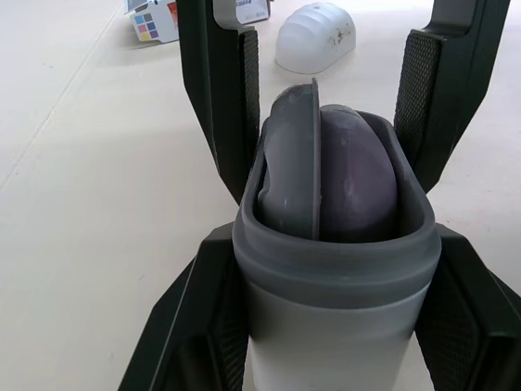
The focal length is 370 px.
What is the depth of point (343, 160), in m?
0.07
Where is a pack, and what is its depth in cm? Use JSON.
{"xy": [151, 13], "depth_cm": 29.0}
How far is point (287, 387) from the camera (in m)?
0.09
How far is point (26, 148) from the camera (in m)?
0.24
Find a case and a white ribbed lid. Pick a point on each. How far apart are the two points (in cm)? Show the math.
Case: at (335, 264), depth: about 6.1 cm
White ribbed lid: at (315, 39), depth: about 24.9 cm
Offset in the image plane: about 12.6 cm
Depth offset = 24.9 - 6.1 = 18.8 cm
Straight-line distance = sqrt(offset in the image plane^2 + depth offset^2) = sqrt(12.6^2 + 18.8^2) = 22.6 cm
